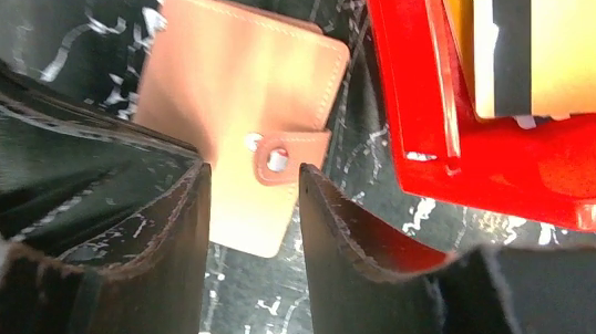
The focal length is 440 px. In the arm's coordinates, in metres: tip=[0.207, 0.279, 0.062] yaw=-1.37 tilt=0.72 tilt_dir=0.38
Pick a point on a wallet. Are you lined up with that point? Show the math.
Wallet: pixel (240, 80)
Going straight down, the gripper lands at: (268, 156)
Offset right in the image ≈ -0.012 m
Offset up in the image ≈ 0.030 m
Image right, in the arm's axes = (cos(yaw), sin(yaw)) = (cos(-1.37), sin(-1.37)) = (0.199, -0.980)
Image up, in the arm's axes = (-sin(yaw), cos(yaw)) = (0.980, 0.199)
Move = offset right · image right + offset up · image up = -0.012 · (0.199, -0.980) + 0.030 · (0.980, 0.199) = (0.027, 0.018) m
Target = tip + move = (0.207, 0.279) + (0.027, 0.018) = (0.234, 0.297) m
Distance to move = √(0.027² + 0.018²) = 0.032 m
Lined up (within 0.02 m)? 0.032 ≥ 0.02, so no
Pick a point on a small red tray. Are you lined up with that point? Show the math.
Small red tray: pixel (546, 174)
Going straight down, the gripper lands at: (268, 156)
Offset right in the image ≈ 0.093 m
Offset up in the image ≈ 0.004 m
Image right, in the arm's axes = (cos(yaw), sin(yaw)) = (cos(-1.37), sin(-1.37)) = (0.199, -0.980)
Image up, in the arm's axes = (-sin(yaw), cos(yaw)) = (0.980, 0.199)
Move = offset right · image right + offset up · image up = 0.093 · (0.199, -0.980) + 0.004 · (0.980, 0.199) = (0.022, -0.090) m
Target = tip + move = (0.207, 0.279) + (0.022, -0.090) = (0.229, 0.189) m
Distance to move = √(0.022² + (-0.090)²) = 0.093 m
Lined up (within 0.02 m)? 0.093 ≥ 0.02, so no
